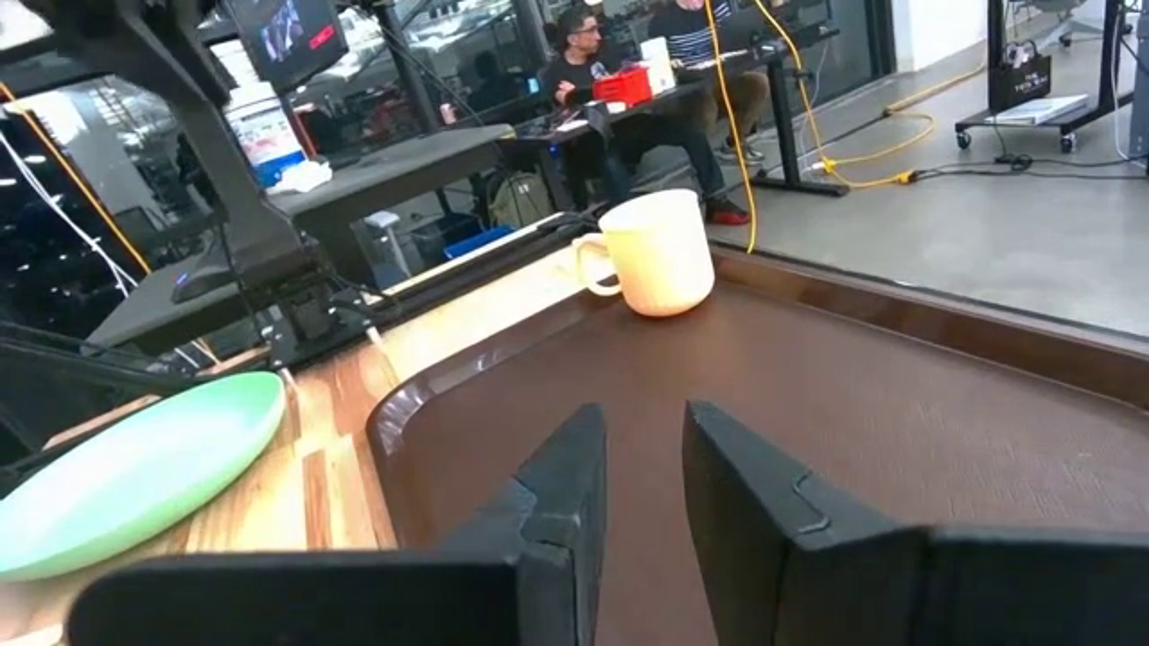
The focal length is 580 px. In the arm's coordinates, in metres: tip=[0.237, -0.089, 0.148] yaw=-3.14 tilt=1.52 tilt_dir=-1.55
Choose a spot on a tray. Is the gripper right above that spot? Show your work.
Tray: pixel (772, 413)
Going straight down, the gripper lands: below the image
Error right in the image ≈ 0.057 m
Error up in the image ≈ 0.213 m
Image right, in the arm's axes = (cos(yaw), sin(yaw)) = (cos(-3.14), sin(-3.14)) = (-1.000, -0.002)
Image up, in the arm's axes = (-sin(yaw), cos(yaw)) = (0.002, -1.000)
Move = error right × image right + error up × image up = 0.057 × (-1.000, -0.002) + 0.213 × (0.002, -1.000) = (-0.057, -0.213) m
Target = tip + move = (0.237, -0.089) + (-0.057, -0.213) = (0.180, -0.302) m
Length of the move = √((-0.057)² + (-0.213)²) = 0.220 m
Lined up (within 0.02 m)? 0.220 ≥ 0.02, so no
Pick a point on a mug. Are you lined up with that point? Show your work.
Mug: pixel (656, 252)
Going straight down, the gripper lands: below the image
Error right in the image ≈ 0.020 m
Error up in the image ≈ 0.372 m
Image right, in the arm's axes = (cos(yaw), sin(yaw)) = (cos(-3.14), sin(-3.14)) = (-1.000, -0.002)
Image up, in the arm's axes = (-sin(yaw), cos(yaw)) = (0.002, -1.000)
Move = error right × image right + error up × image up = 0.020 × (-1.000, -0.002) + 0.372 × (0.002, -1.000) = (-0.019, -0.372) m
Target = tip + move = (0.237, -0.089) + (-0.019, -0.372) = (0.218, -0.461) m
Length of the move = √((-0.019)² + (-0.372)²) = 0.372 m
Lined up (within 0.02 m)? 0.372 ≥ 0.02, so no
